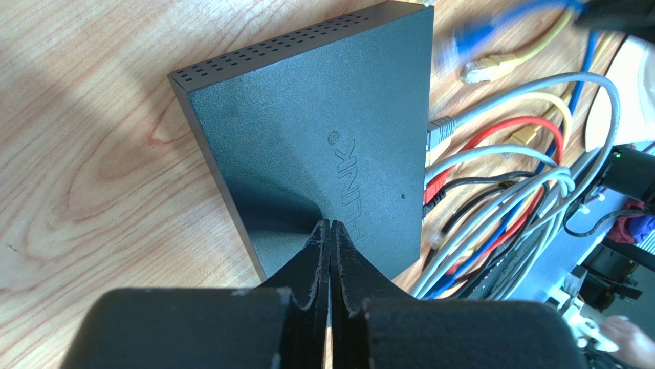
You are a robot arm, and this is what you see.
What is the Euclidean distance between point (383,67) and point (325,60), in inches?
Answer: approx. 1.1 in
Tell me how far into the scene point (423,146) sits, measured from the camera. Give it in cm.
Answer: approx. 16.8 cm
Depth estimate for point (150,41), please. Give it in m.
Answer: approx. 0.102 m
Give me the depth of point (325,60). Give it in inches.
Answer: approx. 4.4 in
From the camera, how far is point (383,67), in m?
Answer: approx. 0.128 m
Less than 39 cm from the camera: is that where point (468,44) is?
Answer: yep
